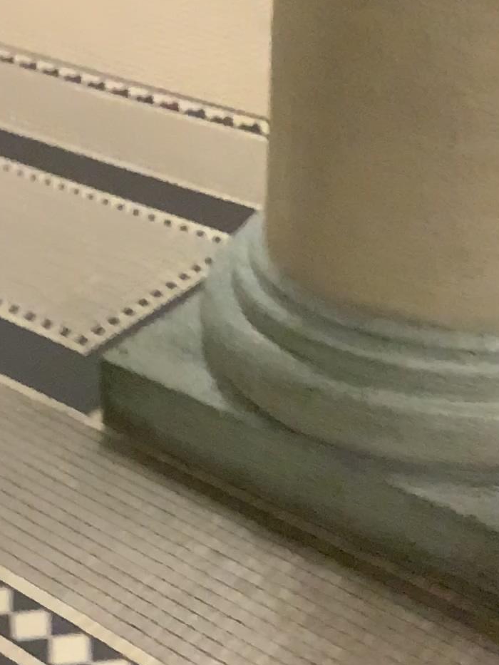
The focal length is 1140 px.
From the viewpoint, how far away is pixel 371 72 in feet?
4.10

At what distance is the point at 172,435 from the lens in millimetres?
1558

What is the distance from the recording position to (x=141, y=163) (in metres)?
2.45

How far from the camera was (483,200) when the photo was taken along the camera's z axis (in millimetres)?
1279

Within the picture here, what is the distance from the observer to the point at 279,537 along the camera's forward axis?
145 centimetres

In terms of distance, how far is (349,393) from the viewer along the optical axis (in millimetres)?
1383

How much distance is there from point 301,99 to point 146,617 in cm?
64

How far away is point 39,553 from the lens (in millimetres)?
1400

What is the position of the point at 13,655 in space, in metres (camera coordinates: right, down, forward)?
(-0.26, 0.36, 1.25)

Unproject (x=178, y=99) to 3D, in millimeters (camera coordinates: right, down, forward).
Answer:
(-174, -570, 2787)

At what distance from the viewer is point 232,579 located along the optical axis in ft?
4.51

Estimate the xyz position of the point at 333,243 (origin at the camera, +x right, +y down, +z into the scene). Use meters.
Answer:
(0.10, -0.11, 1.39)

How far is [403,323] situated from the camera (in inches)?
54.1

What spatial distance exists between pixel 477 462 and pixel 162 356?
0.48m
